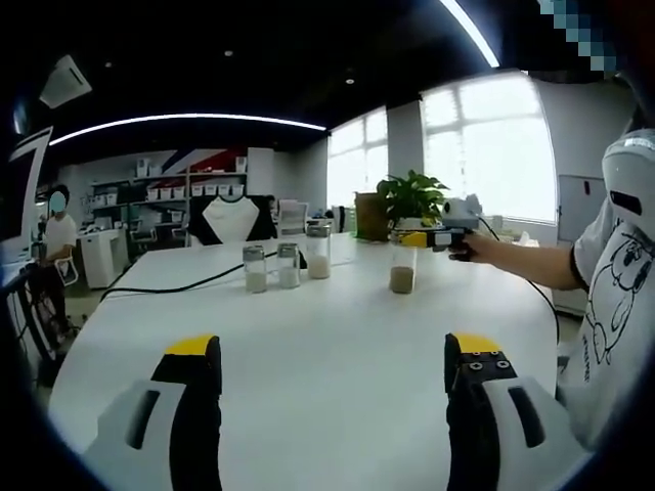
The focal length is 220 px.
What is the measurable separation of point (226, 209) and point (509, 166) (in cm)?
265.9

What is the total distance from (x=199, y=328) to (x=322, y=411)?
21.9 centimetres

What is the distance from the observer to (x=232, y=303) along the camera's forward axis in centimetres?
35.3

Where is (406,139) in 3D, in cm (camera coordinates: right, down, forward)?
(104.3, -148.7, 272.1)

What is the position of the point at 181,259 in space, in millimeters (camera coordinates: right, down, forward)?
(-566, 60, 653)

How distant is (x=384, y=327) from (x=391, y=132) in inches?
130.65

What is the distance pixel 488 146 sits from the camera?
1819 millimetres

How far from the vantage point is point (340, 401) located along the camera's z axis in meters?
0.156

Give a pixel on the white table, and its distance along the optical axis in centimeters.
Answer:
(306, 339), 26.2 centimeters

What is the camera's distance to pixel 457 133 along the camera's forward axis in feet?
6.932

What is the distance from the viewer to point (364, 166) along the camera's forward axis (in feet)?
11.732

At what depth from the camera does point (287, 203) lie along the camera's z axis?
3.064 meters

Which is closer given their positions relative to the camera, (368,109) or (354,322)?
(354,322)

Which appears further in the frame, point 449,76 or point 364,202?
point 449,76

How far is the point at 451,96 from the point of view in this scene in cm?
202.1

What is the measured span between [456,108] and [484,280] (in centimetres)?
267.1

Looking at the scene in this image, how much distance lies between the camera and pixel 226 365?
0.623ft

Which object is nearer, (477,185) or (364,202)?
(364,202)
